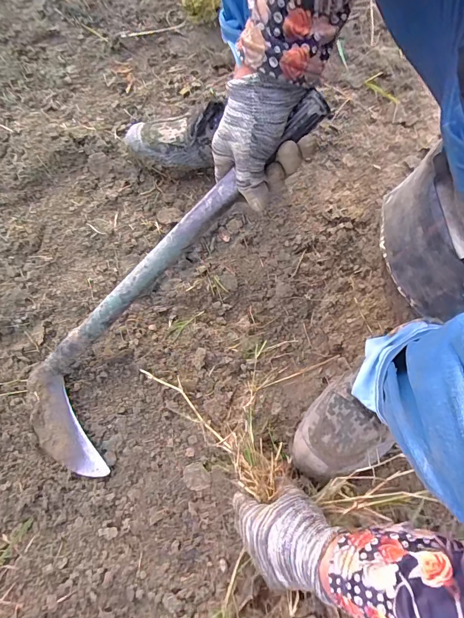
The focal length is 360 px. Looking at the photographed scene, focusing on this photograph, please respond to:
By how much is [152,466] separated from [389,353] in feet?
1.033

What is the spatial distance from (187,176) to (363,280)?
1.014 feet

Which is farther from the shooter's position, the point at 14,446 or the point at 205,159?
the point at 205,159

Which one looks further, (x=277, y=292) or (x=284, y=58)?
(x=277, y=292)

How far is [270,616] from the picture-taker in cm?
38.4

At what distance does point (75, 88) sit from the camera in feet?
2.056

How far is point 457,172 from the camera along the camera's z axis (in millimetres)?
321

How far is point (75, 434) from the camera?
1.500ft

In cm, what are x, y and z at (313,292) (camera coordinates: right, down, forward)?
(11.8, -2.4, 53.0)

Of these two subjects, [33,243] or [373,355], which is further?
[33,243]

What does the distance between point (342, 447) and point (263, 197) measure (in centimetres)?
30.2

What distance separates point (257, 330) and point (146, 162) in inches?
11.79

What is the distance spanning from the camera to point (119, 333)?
19.64 inches

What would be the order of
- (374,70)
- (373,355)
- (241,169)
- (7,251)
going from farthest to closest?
(374,70) → (7,251) → (373,355) → (241,169)

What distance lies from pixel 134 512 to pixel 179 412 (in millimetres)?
127

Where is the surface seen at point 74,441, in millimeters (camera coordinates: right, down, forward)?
(-197, 167, 456)

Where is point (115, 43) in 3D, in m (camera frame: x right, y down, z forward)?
(-0.207, -0.472, 0.647)

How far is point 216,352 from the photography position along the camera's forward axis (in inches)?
19.55

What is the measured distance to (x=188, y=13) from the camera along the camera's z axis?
0.667m

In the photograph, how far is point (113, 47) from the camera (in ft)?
2.127

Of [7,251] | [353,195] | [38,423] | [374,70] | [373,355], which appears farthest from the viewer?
[374,70]

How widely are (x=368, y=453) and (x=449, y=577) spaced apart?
186 mm

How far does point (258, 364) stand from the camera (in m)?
0.502
